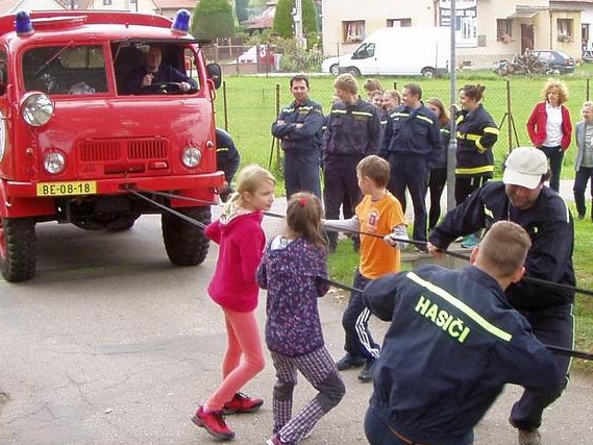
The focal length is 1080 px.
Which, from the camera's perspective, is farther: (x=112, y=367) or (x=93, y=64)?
(x=93, y=64)

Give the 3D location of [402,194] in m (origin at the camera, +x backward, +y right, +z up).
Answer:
(-11.26, 1.11, 0.29)

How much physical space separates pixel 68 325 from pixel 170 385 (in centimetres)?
209

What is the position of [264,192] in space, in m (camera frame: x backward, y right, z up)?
(-6.16, -0.18, 0.17)

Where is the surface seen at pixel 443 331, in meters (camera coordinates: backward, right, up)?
(-3.98, 0.55, -0.41)

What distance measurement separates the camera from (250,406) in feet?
22.5

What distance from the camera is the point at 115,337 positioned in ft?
29.3

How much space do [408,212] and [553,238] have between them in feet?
28.2

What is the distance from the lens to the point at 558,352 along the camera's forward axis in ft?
15.1

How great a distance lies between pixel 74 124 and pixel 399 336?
22.7 ft

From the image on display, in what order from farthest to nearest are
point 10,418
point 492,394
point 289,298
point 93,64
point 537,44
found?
point 537,44 > point 93,64 > point 10,418 > point 289,298 > point 492,394

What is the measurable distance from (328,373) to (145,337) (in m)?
3.39

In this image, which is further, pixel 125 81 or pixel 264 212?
pixel 125 81

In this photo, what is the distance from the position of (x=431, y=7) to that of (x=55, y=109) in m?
50.2

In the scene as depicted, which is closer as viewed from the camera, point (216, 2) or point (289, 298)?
point (289, 298)

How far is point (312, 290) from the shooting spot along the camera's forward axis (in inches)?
227

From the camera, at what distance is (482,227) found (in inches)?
231

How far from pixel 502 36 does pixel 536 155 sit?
57268 millimetres

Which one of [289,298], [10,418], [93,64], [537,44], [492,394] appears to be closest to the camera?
[492,394]

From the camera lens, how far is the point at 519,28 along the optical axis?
6168 cm

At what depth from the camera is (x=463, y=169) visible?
449 inches

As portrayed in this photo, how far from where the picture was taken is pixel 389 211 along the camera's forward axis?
725 cm

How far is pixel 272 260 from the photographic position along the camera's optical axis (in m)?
5.79
